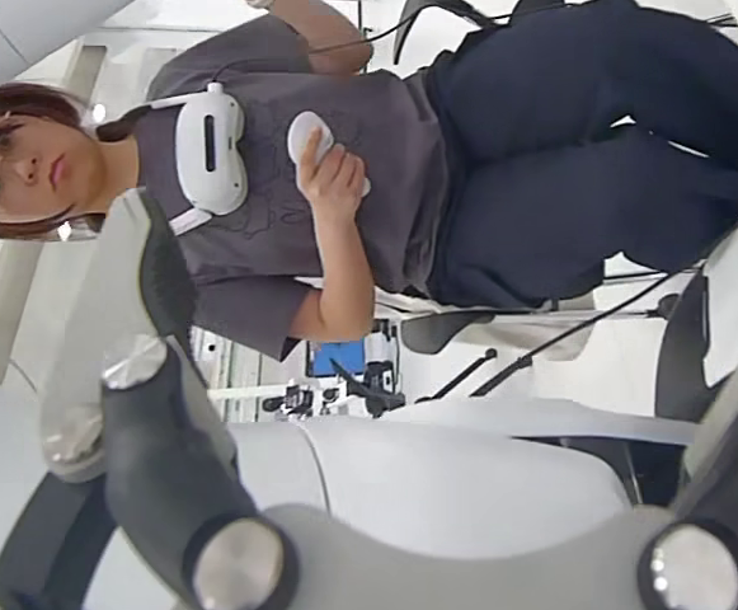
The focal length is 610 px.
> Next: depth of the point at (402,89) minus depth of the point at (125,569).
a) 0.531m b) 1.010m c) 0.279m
a
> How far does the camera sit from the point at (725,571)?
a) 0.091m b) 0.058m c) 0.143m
b
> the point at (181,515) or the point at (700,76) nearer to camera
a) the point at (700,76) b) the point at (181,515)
b
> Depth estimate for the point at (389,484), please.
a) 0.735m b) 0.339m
b
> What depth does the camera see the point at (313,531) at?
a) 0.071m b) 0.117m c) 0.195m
a
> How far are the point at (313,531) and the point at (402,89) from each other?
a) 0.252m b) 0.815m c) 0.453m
b
